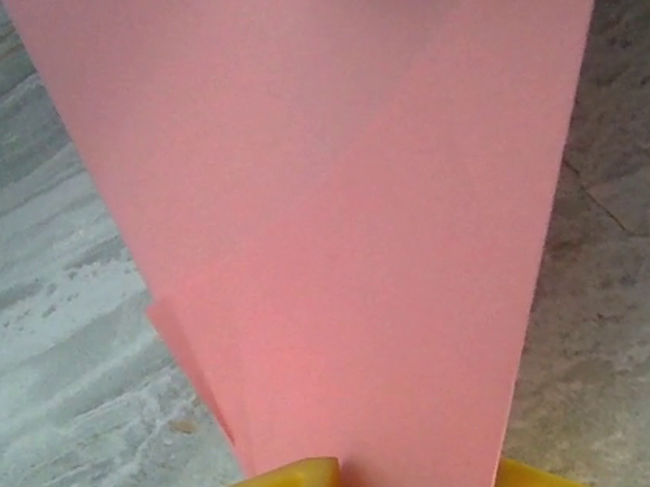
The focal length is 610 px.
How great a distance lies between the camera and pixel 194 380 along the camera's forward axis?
0.361ft

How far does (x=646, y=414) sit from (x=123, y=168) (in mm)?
98

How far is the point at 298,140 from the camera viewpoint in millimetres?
101

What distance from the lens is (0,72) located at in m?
0.127

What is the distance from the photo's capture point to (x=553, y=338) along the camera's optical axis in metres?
0.092

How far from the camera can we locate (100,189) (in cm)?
11.8

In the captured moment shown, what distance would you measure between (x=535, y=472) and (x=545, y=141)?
46 mm

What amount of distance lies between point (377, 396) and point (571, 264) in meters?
0.037

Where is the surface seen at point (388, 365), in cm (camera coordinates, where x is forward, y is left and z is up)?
(9.2, -1.0, -1.9)

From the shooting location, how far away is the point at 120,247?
117mm

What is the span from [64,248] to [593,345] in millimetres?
96

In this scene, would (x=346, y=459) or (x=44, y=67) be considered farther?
(x=44, y=67)

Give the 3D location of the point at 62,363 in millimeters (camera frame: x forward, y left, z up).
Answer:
(119, 49, -23)

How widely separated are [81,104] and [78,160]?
10 mm

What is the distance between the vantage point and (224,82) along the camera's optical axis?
0.106 m

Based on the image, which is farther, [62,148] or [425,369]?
[62,148]

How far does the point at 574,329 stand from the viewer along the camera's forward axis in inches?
3.61

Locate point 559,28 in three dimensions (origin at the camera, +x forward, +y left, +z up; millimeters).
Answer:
(82, -32, 30)

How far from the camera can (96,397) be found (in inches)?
4.58

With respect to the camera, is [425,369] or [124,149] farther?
[124,149]

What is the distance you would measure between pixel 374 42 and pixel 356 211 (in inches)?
1.04
